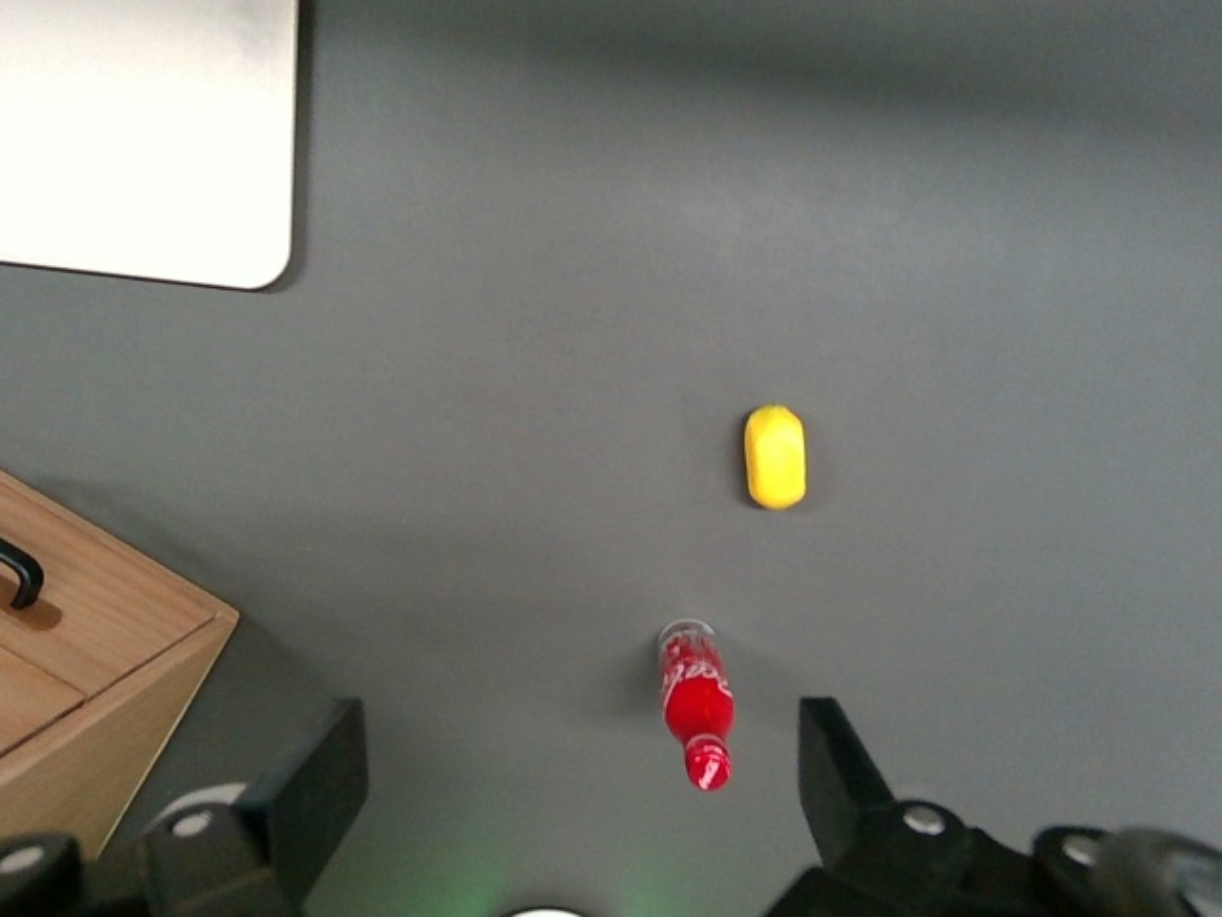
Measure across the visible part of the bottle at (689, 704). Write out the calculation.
Real size ~ 4.9 cm
Edge pixels: (663, 706), (732, 703)
Size in pixels = sqrt((732 - 663)**2 + (706 - 703)**2) = 69 px
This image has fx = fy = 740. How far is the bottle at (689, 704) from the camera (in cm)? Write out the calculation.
Depth = focal length * real size / size in pixels = 740 * 4.9 / 69 = 52.6 cm
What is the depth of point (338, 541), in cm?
62.7
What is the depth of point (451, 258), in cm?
58.5
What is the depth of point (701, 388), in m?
0.604
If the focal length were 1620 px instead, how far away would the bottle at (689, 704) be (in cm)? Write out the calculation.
Depth = focal length * real size / size in pixels = 1620 * 4.9 / 69 = 115.0 cm
